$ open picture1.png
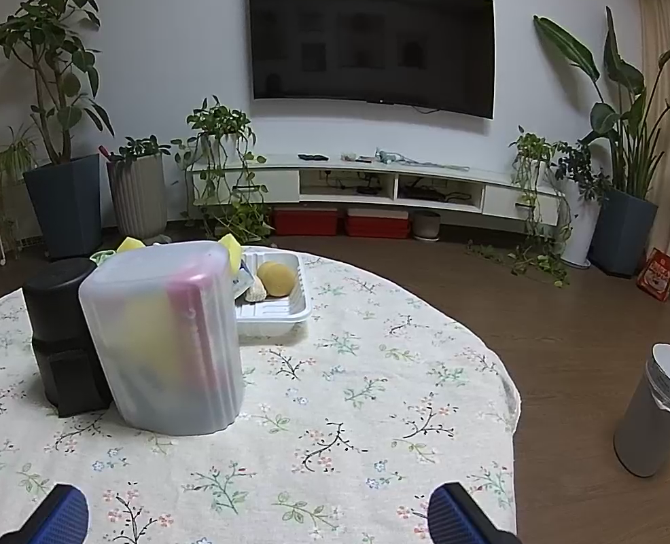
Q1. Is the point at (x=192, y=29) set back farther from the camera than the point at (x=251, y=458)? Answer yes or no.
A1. yes

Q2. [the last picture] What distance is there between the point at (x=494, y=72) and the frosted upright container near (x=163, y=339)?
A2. 2.47 m

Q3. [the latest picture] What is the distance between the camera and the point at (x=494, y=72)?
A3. 2.11 m

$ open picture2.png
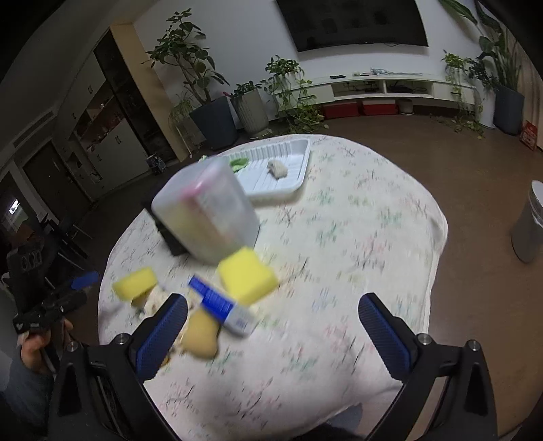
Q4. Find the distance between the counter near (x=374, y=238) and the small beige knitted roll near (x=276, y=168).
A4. 0.23 m

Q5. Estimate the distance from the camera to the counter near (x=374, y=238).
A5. 0.24 m

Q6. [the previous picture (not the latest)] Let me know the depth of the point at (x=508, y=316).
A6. 1.57 m

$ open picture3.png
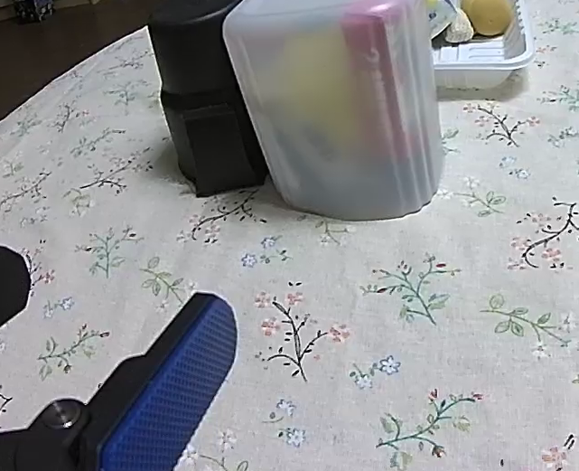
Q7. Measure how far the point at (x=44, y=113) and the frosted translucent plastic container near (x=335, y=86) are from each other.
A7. 0.38 m

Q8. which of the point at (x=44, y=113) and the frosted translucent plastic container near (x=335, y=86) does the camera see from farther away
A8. the point at (x=44, y=113)

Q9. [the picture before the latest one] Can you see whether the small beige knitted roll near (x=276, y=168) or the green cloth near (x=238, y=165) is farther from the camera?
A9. the green cloth

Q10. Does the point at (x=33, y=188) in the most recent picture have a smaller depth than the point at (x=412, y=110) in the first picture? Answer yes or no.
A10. yes

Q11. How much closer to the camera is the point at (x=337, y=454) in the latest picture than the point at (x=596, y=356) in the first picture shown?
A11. 1.16 m

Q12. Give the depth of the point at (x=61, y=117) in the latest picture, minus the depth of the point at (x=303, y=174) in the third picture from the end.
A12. -1.59 m

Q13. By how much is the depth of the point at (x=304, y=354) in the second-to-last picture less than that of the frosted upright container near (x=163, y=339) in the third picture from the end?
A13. 0.08 m

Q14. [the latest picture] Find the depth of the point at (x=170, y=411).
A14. 0.09 m

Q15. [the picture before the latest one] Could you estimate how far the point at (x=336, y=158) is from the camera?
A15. 0.38 m

